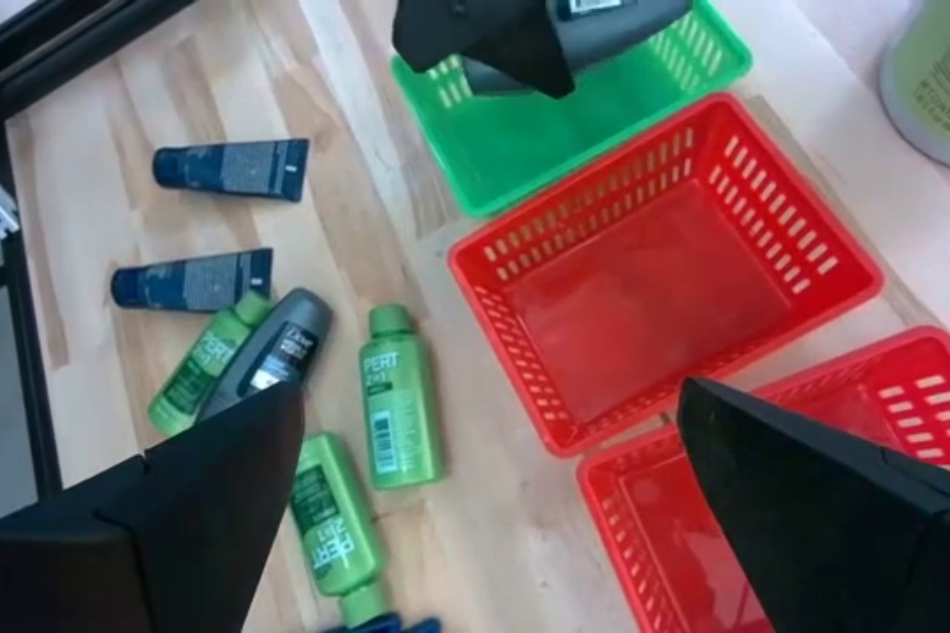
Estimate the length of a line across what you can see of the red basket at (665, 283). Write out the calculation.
True span ~ 15.3 cm
Opposite edges: (496, 356), (810, 186)
Span in the image = sqrt((810 - 496)**2 + (356 - 186)**2) = 357 px
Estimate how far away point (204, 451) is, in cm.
7.5
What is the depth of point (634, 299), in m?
0.305
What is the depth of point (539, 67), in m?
0.263
